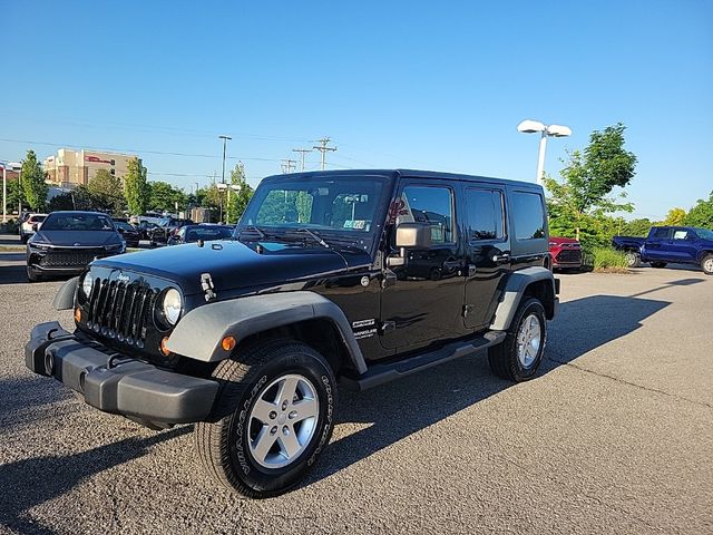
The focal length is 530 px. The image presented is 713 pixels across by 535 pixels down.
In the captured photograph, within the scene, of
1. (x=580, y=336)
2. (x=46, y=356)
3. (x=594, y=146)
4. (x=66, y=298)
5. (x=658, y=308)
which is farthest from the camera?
(x=594, y=146)

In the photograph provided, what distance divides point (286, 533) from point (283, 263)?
151 centimetres

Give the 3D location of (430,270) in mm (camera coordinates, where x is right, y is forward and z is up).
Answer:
(576, 4152, -22)

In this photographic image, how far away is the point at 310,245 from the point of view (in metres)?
3.80

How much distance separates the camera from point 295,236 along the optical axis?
4.02 m

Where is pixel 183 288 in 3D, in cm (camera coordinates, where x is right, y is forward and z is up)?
(-95, 293, -11)

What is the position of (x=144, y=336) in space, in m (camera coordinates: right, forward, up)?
(-1.22, 3.07, -0.39)

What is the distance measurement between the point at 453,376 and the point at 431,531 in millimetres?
2833

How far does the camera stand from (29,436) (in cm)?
362

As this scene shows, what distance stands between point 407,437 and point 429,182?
199 cm

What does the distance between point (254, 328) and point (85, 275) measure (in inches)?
64.4

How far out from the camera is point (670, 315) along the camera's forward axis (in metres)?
10.2

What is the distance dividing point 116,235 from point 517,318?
9566mm

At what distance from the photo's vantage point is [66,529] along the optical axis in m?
2.62

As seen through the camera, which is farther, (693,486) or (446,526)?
(693,486)

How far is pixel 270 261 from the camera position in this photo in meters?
3.30

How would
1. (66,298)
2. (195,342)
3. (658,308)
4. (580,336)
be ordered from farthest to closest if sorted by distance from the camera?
(658,308) → (580,336) → (66,298) → (195,342)

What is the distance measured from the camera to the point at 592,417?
15.0 feet

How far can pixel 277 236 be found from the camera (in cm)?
412

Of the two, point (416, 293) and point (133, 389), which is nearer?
point (133, 389)

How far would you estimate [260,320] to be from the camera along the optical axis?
285cm

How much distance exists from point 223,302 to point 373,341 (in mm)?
1246

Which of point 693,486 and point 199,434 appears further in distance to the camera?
point 693,486
